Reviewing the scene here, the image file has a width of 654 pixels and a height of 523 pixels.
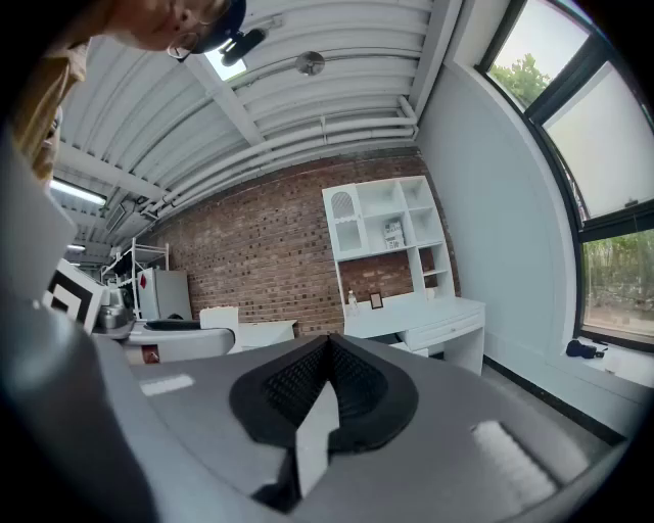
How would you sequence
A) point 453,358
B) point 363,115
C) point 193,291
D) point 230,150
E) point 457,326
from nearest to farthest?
point 457,326
point 453,358
point 363,115
point 230,150
point 193,291

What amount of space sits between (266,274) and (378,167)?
5.784ft

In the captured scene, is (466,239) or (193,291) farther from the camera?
(193,291)

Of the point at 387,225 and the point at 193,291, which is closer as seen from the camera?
the point at 387,225

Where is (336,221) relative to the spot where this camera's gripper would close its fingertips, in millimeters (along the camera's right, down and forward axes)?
(68, -358, 1152)

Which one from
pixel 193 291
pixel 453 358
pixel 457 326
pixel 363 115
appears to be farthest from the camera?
pixel 193 291

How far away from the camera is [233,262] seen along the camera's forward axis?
5.496 feet

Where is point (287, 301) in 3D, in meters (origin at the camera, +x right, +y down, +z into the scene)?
(-0.442, 0.468, 1.567)

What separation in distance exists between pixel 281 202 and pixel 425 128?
73.98 inches

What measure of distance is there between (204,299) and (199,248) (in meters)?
0.703

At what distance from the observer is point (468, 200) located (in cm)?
104.0

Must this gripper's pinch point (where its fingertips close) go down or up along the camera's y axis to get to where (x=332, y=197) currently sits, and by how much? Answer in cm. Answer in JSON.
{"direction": "up", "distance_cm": 57.6}

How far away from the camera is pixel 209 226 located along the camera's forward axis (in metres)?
1.769

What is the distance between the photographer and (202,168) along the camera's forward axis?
1616 millimetres

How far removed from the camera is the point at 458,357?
1.017 metres

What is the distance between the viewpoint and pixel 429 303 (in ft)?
3.659

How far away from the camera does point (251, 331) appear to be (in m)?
1.259

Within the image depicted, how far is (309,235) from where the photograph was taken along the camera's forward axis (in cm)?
160.5

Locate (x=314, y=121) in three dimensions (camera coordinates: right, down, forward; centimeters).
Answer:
(-17.8, -160.4, 144.9)

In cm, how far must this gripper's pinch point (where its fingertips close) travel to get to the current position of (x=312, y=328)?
157.5

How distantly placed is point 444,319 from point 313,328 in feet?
3.918

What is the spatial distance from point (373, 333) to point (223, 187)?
2.429 metres

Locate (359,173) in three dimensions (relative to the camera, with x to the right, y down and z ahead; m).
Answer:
(0.338, -0.961, 1.602)

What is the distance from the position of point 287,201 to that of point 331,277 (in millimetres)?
983

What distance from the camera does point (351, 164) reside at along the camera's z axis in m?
1.623

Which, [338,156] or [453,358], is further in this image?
[338,156]

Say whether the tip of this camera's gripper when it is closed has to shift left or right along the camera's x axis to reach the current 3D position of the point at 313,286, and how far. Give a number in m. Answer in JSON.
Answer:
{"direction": "left", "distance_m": 0.159}
